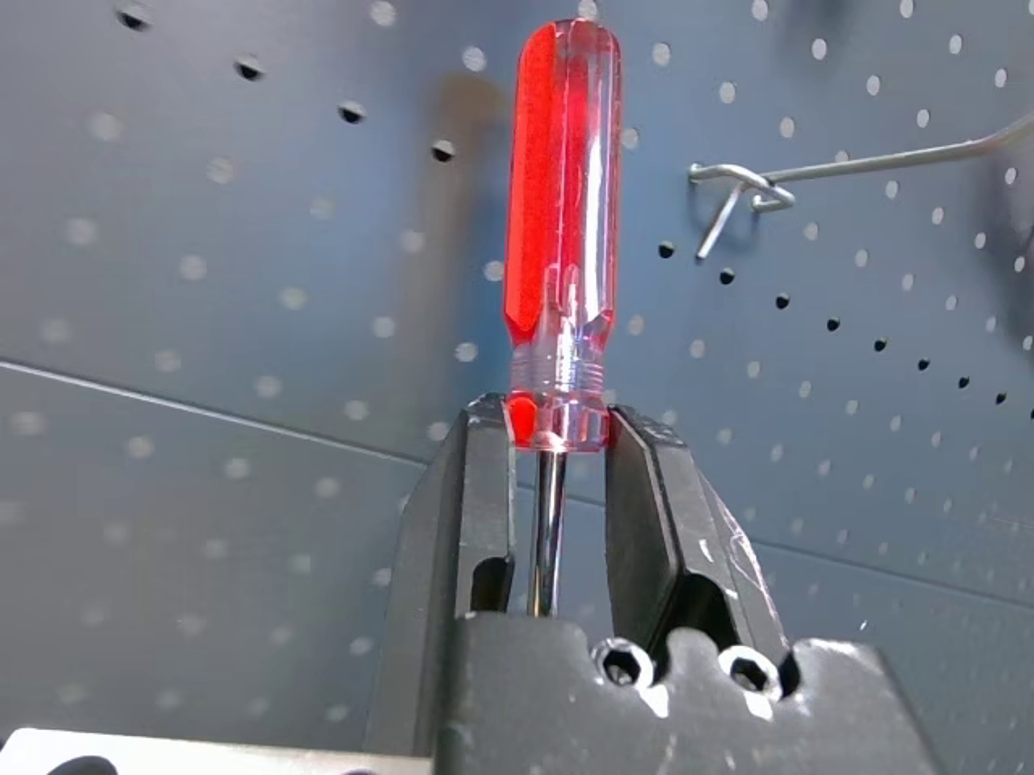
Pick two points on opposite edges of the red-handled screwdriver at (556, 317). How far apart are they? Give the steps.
Physical size ≈ 3.0 cm
Edges: (504, 315), (611, 320)
Size in the image = √((611 − 504)² + (320 − 315)²) = 107 px
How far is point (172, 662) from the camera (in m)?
0.182
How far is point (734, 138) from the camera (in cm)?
20.1
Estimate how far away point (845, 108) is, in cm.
21.1
